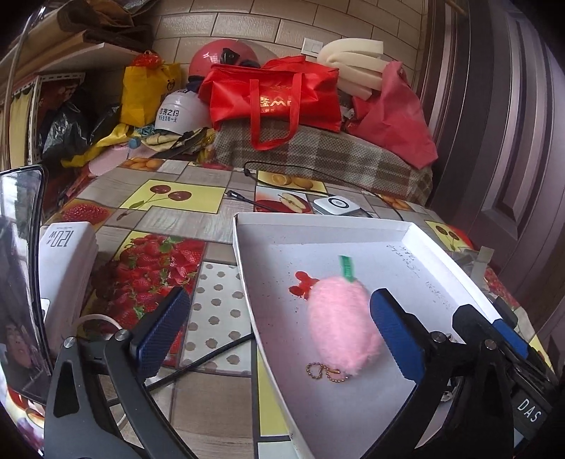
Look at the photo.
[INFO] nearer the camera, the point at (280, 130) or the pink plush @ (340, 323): the pink plush @ (340, 323)
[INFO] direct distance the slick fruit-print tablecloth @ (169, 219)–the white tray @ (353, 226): 10 inches
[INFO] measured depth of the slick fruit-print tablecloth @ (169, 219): 10 inches
